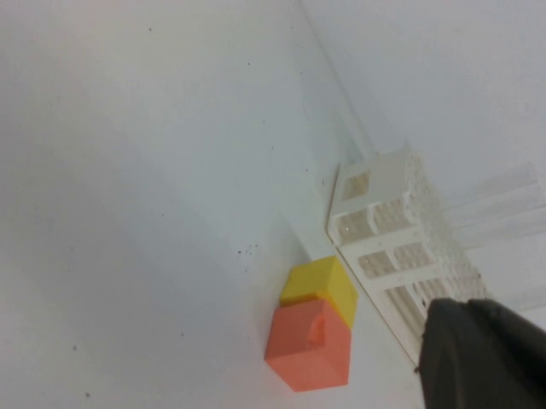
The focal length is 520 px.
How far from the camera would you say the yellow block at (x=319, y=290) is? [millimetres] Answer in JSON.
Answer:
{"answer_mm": 307}
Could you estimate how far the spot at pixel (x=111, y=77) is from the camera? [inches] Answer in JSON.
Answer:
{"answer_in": 10.6}
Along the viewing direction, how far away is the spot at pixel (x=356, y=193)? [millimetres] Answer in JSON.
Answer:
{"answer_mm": 438}
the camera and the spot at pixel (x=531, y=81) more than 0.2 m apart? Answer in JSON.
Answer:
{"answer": true}
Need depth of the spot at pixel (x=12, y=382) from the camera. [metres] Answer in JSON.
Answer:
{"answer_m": 0.168}
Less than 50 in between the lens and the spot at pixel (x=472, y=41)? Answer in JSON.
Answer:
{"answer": true}
